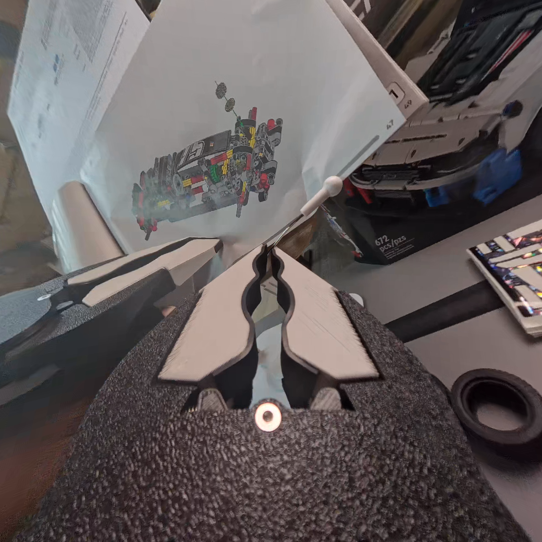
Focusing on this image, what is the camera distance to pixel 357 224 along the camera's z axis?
0.29 m

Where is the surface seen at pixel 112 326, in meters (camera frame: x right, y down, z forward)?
(-0.073, 0.026, 0.105)

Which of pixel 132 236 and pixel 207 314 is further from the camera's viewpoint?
pixel 132 236

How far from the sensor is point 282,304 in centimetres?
10.6

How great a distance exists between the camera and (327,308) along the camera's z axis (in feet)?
0.29

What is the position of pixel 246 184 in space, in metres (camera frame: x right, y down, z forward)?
(-0.018, -0.064, 0.168)

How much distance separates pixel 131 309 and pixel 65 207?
0.718 feet

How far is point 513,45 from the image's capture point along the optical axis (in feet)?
0.55

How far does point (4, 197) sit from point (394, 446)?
18.429 ft

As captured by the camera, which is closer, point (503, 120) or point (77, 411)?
point (77, 411)

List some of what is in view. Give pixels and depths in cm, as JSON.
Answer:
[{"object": "white knob", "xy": [325, 195], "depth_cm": 13.6}, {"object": "grey table", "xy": [439, 293], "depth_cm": 23.1}]

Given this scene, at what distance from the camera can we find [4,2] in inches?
62.12

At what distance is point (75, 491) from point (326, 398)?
0.180 ft

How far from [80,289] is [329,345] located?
0.15 meters

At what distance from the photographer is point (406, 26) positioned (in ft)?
0.57

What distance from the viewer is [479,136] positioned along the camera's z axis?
0.20 m

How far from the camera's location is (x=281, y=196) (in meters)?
0.16

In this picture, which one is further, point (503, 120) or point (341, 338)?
point (503, 120)
